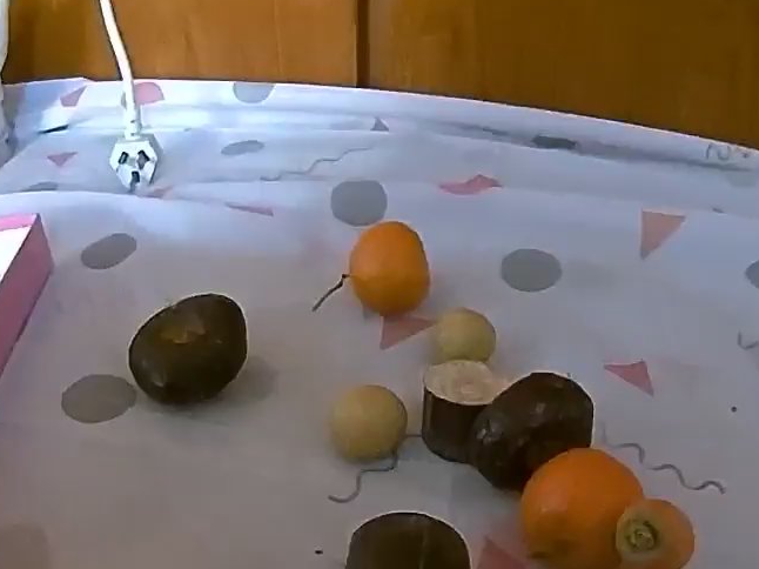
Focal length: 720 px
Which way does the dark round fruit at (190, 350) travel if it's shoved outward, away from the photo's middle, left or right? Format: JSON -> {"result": "left"}
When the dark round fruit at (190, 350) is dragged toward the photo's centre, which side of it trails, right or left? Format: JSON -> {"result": "left"}
